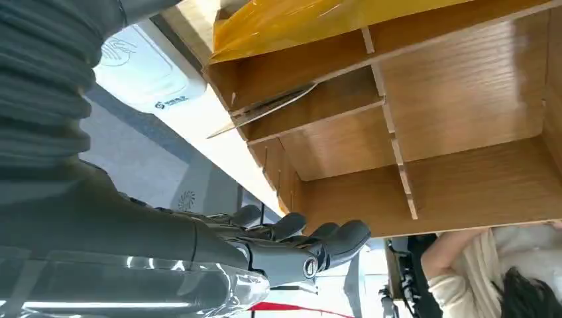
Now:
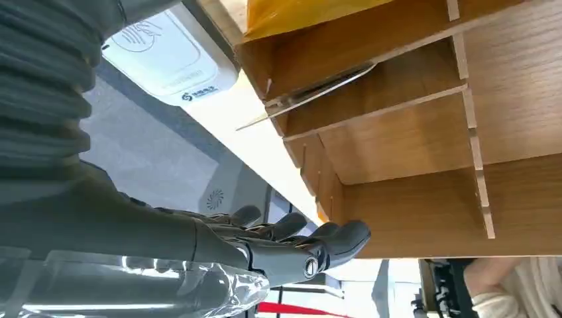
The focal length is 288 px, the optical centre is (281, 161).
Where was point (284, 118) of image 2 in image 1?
[248, 126]
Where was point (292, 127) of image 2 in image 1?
[254, 133]
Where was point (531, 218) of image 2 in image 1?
[445, 202]
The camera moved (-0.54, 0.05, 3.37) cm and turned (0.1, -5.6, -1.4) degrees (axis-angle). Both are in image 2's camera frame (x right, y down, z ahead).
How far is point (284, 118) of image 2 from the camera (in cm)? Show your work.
Same point in image 1: (248, 126)
Lens distortion: small
With the camera's turn undone = (248, 126) rotated by (-0.1, 5.6, 1.4) degrees = (277, 126)
Parallax in y = 126 − 118 = 8 px, too small to triangulate
Depth ≈ 18.0 cm
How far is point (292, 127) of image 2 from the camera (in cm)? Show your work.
Same point in image 1: (254, 133)
Lens distortion: small
With the camera's turn undone = (254, 133) rotated by (-0.1, 5.6, 1.4) degrees = (283, 133)
Parallax in x = 283 − 292 = -9 px, too small to triangulate
Depth ≈ 17.8 cm
